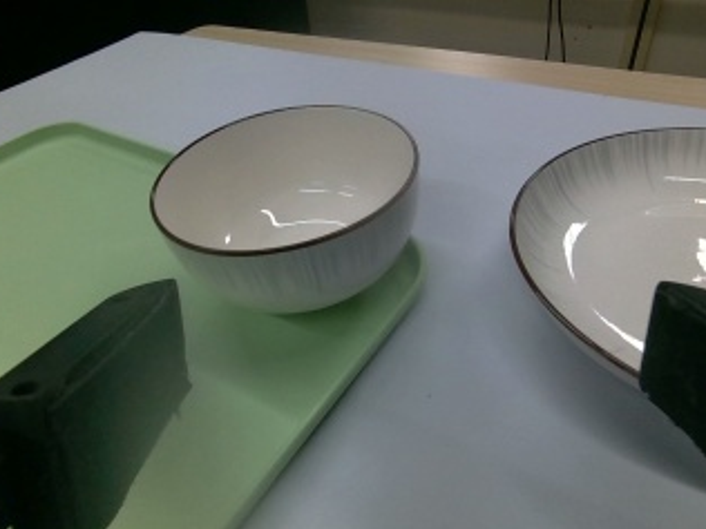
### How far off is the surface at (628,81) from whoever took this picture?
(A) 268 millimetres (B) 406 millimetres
(B)

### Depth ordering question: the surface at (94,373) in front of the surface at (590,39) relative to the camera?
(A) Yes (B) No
(A)

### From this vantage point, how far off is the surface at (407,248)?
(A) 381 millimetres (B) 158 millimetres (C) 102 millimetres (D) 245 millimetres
(D)

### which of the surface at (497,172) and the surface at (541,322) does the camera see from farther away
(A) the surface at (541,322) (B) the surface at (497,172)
(B)

